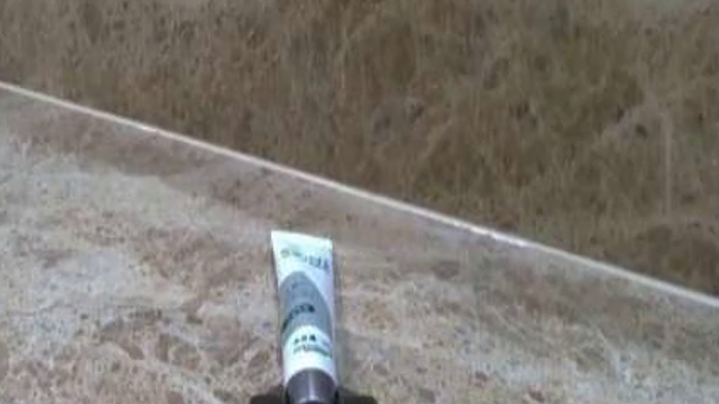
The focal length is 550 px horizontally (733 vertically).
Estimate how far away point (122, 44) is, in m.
0.38
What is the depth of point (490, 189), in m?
0.31
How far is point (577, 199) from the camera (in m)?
0.29
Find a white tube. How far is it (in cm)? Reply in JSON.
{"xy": [302, 257], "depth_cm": 27.3}
